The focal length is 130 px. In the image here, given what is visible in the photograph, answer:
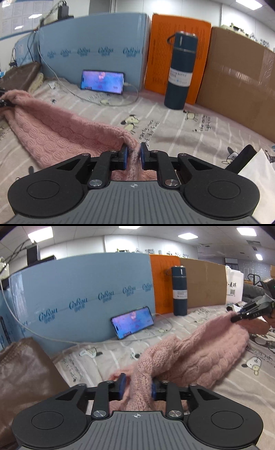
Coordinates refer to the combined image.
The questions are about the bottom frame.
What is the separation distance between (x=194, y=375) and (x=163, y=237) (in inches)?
216.89

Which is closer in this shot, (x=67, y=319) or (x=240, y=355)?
(x=240, y=355)

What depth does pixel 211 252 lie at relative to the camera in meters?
4.122

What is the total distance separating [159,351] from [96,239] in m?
4.452

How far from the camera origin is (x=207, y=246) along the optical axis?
3978mm

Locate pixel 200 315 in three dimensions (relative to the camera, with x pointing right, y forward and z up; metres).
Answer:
(0.272, 0.500, 0.125)

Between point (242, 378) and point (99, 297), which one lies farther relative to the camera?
point (99, 297)

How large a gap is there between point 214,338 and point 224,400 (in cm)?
18.3

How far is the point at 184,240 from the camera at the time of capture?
3.784 metres

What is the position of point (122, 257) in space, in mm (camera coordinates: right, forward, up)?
(-50, 336, 275)

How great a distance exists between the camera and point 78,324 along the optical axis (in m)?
0.318

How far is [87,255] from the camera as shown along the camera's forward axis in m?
0.267

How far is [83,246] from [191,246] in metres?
4.693

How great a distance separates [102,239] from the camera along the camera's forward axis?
2911 mm

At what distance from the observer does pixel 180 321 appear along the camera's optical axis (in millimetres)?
470

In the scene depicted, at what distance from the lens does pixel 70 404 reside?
0.206ft
